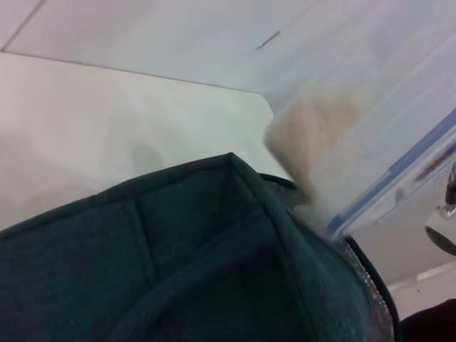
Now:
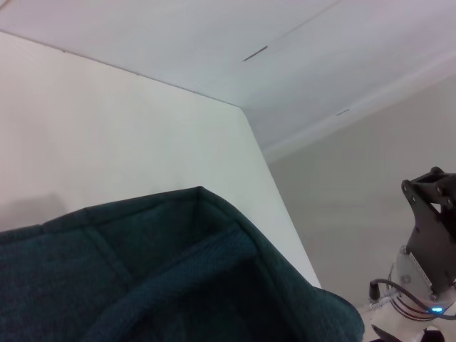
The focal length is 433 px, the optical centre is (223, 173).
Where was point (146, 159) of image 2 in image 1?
[167, 157]
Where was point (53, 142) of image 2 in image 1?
[76, 153]
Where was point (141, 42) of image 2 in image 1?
[151, 46]
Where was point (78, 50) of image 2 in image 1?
[92, 61]
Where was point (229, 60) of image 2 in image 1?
[241, 50]
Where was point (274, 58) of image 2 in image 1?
[287, 42]
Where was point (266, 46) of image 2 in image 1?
[277, 32]
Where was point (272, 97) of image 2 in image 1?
[292, 79]
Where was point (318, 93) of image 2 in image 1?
[340, 70]
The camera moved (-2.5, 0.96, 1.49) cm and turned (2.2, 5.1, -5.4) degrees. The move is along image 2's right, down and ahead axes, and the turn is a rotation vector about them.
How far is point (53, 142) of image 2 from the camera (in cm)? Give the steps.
Match in image 1: (76, 153)
Lens distortion: small
Without the rotation = (76, 153) rotated by (-2.2, -5.1, 5.4) degrees = (34, 153)
Shift in x = 34 − 53 = -19 px
Pixels from centre = 34 − 223 = -189 px
Depth = (focal length × move right − pixels from centre × move ahead) / shift = (433 × (-2.5) − (-189) × 1.49) / (-19) = (-1082.5 − (-281.61)) / (-19) = -800.89 / (-19) = 42.2 cm
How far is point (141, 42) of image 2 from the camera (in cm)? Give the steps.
Match in image 1: (151, 46)
Lens distortion: small
Without the rotation = (151, 46) rotated by (-2.2, -5.1, 5.4) degrees = (123, 54)
Shift in x = 123 − 141 = -18 px
Pixels from centre = 123 − 223 = -100 px
Depth = (focal length × move right − pixels from centre × move ahead) / shift = (433 × (-2.5) − (-100) × 1.49) / (-18) = (-1082.5 − (-149)) / (-18) = -933.5 / (-18) = 51.9 cm
